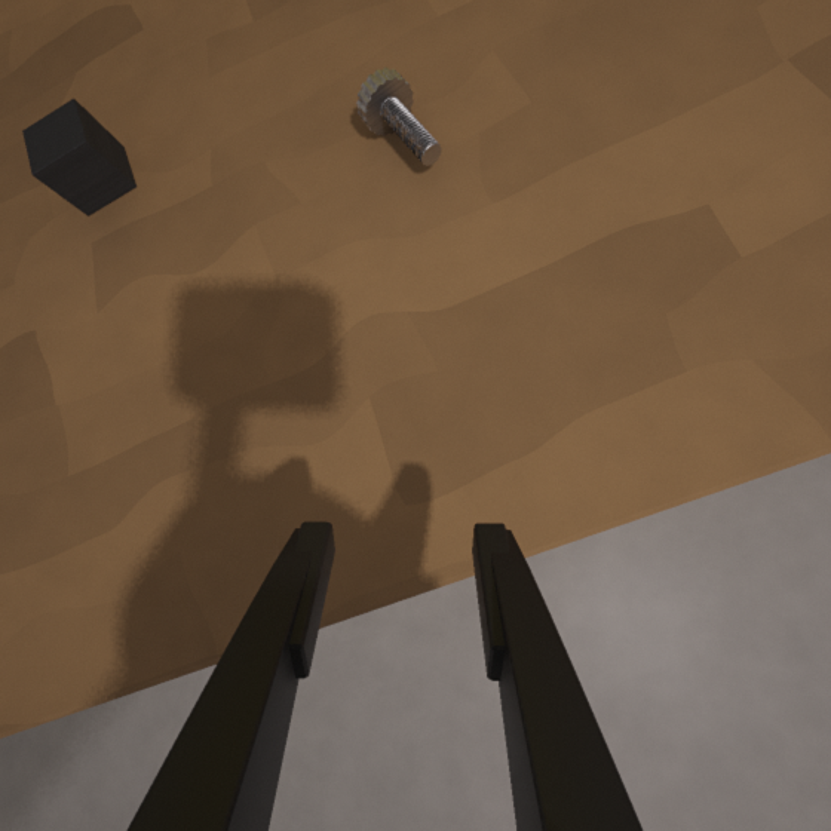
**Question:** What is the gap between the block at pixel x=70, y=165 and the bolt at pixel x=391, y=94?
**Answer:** 12.4 cm.

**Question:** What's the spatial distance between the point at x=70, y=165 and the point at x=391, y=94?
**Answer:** 15.4 cm.

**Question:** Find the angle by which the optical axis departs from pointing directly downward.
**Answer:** 19°.

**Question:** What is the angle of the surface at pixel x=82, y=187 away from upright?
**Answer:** 0°.

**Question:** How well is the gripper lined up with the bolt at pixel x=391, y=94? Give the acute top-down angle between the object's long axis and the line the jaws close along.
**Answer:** 57°.

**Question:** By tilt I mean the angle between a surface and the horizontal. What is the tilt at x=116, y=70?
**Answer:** 0°.

